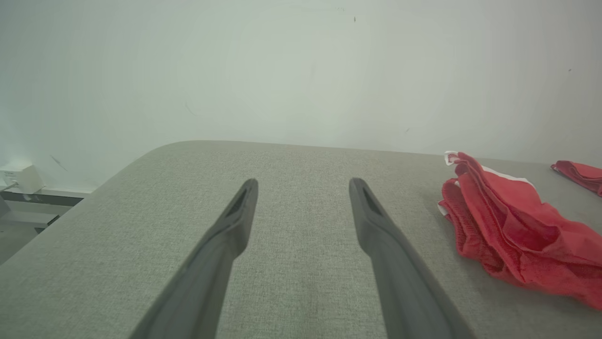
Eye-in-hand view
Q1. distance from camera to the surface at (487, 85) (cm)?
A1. ~56.2 centimeters

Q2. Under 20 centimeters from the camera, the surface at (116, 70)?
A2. no

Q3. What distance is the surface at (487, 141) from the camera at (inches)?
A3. ~24.9 inches

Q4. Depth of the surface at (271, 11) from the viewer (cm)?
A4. ~49.9 centimeters

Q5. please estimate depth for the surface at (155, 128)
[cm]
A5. ~63.5 centimeters

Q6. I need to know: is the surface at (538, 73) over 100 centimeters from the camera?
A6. no

